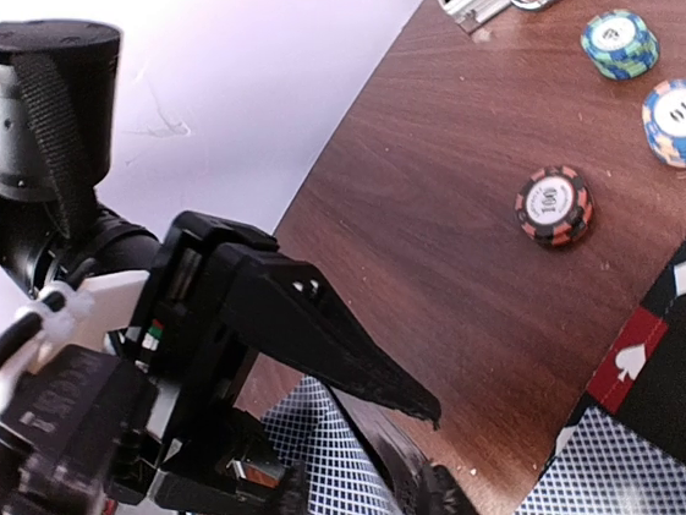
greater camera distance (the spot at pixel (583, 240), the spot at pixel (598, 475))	the spot at pixel (583, 240)
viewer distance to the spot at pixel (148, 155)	0.42m
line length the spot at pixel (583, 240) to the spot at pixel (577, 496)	0.12m
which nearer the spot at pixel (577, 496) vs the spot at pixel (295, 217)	the spot at pixel (577, 496)
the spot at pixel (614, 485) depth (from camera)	0.12m
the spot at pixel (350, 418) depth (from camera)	0.14m
